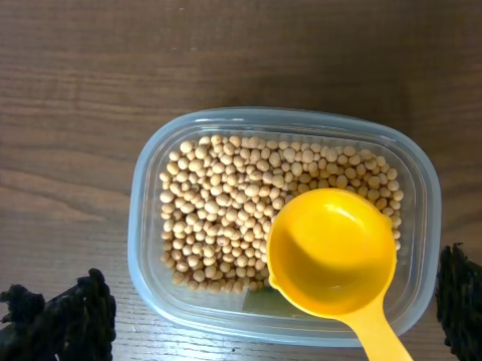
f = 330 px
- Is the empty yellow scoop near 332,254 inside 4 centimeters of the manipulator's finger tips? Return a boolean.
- False
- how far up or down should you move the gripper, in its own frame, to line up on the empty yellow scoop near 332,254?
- 3.9 centimeters down
